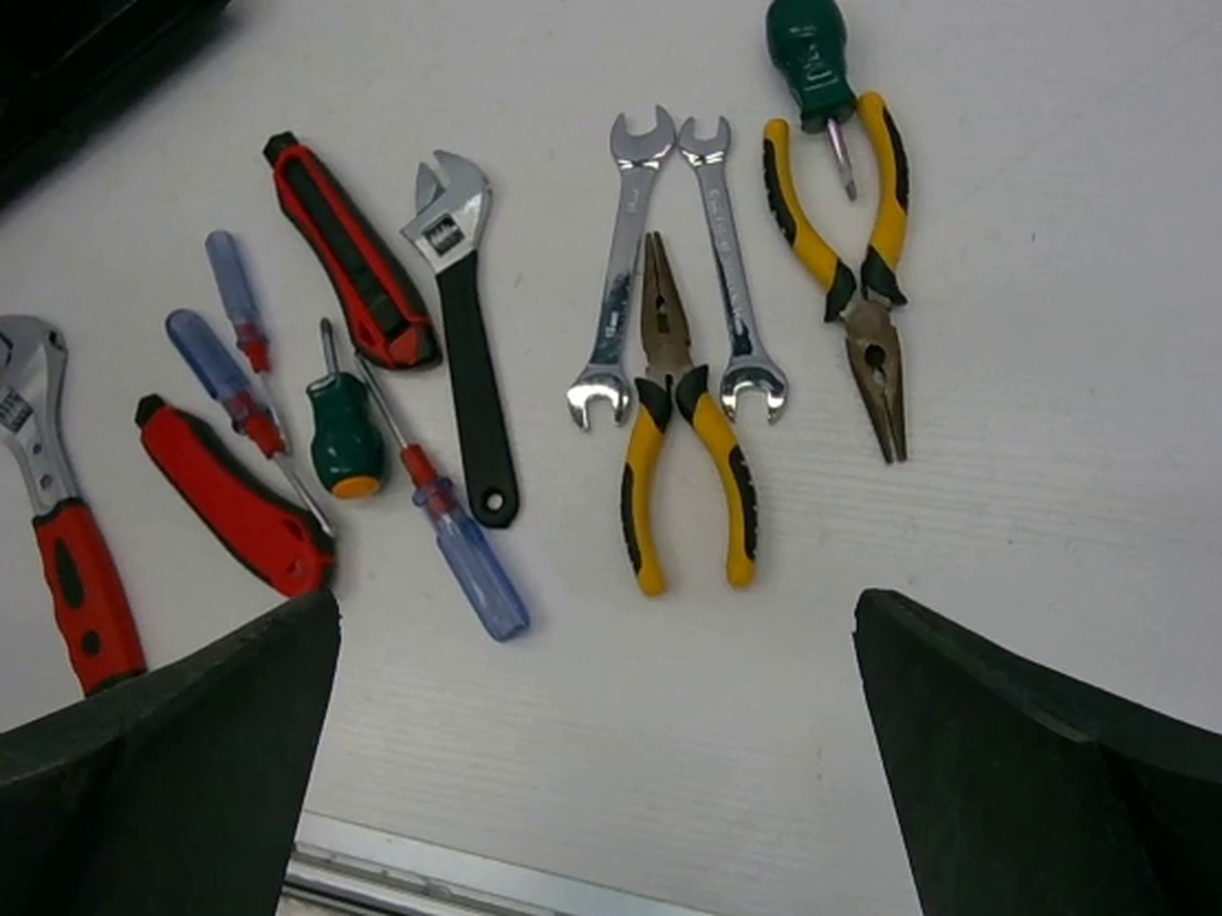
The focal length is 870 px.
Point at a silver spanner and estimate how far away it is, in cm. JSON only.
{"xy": [751, 371], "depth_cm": 37.8}
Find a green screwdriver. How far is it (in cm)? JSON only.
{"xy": [351, 450], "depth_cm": 39.7}
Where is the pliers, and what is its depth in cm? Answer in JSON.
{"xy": [672, 377], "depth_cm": 38.3}
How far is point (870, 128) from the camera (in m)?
0.373
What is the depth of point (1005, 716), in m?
0.093
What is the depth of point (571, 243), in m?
0.413
